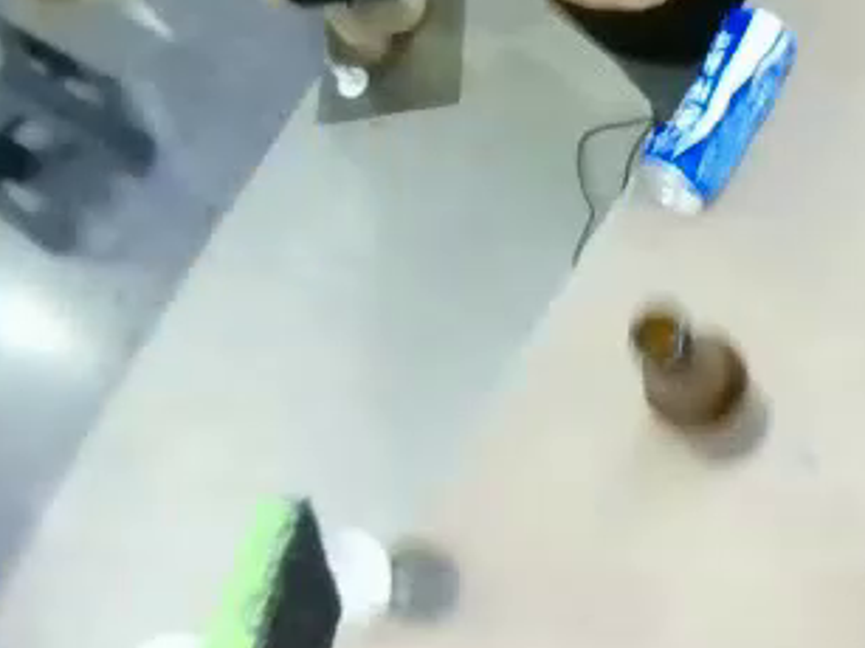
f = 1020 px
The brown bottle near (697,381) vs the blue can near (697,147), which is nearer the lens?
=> Closer: the brown bottle
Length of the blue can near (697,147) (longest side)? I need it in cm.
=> 13.7 centimeters.
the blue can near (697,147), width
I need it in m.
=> About 0.047 meters, judging by the image.
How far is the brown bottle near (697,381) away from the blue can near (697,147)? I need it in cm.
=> About 19.0 centimeters, straight-line.
